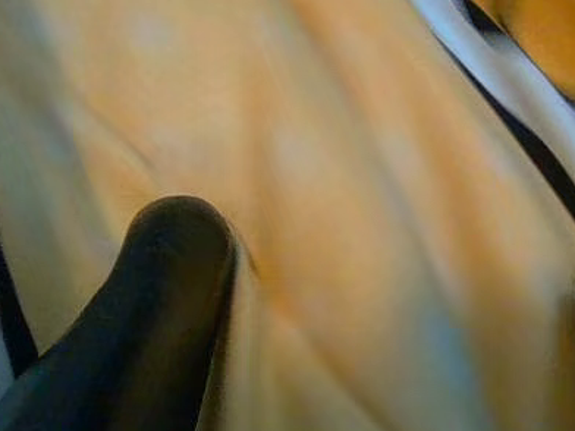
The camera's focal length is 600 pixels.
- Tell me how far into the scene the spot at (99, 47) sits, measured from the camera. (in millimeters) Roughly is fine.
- about 122 millimetres
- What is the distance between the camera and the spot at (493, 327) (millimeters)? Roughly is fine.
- about 95 millimetres
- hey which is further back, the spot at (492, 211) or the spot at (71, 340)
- the spot at (492, 211)
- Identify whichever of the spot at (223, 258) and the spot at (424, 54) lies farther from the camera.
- the spot at (424, 54)
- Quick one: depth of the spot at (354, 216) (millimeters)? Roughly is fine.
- about 104 millimetres
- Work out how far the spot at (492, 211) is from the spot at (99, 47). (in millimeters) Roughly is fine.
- about 82 millimetres
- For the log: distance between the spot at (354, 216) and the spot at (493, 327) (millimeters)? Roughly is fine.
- about 30 millimetres
